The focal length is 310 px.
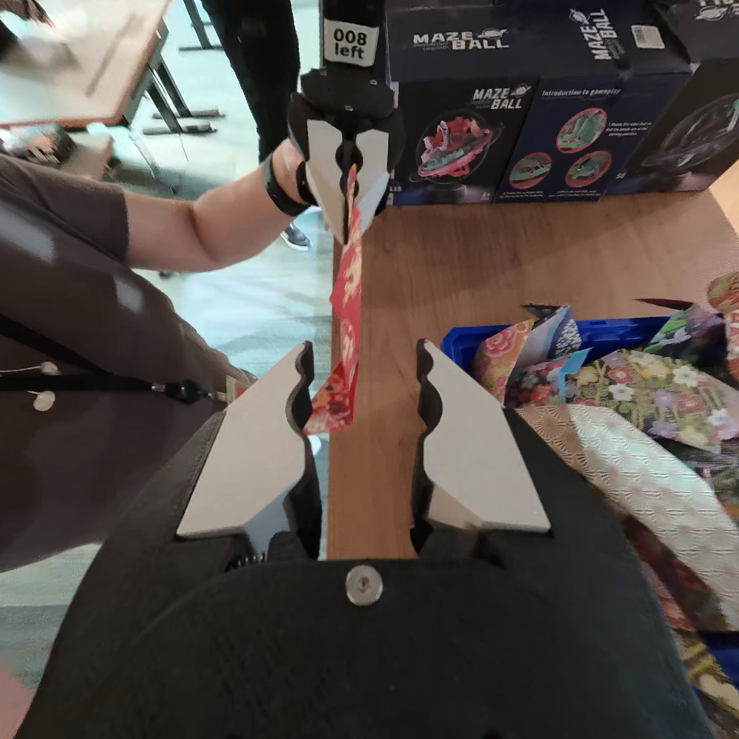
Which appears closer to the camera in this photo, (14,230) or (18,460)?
(18,460)

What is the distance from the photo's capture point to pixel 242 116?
2544 millimetres

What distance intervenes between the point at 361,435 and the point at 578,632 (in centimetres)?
32.7

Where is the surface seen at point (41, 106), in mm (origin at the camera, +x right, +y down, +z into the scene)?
(-1539, -1235, 1456)

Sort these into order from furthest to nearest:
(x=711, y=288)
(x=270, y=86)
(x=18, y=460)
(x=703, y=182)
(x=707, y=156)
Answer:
1. (x=270, y=86)
2. (x=703, y=182)
3. (x=707, y=156)
4. (x=711, y=288)
5. (x=18, y=460)

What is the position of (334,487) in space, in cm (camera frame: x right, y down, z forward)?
(-3.9, 13.2, 34.6)

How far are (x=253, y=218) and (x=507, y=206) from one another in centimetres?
39.1

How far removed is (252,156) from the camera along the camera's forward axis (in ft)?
7.724

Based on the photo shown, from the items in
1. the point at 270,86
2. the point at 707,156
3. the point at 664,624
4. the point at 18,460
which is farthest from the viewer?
the point at 270,86

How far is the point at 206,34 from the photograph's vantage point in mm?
2868

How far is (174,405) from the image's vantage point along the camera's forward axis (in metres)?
0.401

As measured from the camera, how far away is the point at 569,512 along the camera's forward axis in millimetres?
65

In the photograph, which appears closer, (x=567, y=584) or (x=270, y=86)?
(x=567, y=584)

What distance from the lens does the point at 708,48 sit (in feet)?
1.156

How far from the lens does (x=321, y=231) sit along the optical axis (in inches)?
80.52

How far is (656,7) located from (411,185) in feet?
1.182

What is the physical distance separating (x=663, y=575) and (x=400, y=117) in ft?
1.322

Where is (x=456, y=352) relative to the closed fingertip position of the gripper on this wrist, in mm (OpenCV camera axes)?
(86, -4, 149)

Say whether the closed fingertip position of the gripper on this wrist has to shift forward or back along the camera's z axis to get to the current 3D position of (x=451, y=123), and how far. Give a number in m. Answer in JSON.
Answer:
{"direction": "forward", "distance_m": 0.241}

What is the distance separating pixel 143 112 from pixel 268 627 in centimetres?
389.4

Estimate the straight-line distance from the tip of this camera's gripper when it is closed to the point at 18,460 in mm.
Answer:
329

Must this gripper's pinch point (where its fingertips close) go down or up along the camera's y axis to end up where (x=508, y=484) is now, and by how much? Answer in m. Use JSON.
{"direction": "down", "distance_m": 0.039}

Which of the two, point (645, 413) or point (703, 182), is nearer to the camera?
point (645, 413)

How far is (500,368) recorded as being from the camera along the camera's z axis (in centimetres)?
27.6

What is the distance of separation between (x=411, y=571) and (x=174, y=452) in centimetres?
44.3

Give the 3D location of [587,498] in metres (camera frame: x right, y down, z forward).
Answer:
(0.048, 0.028, 0.068)

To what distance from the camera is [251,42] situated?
104.1 centimetres
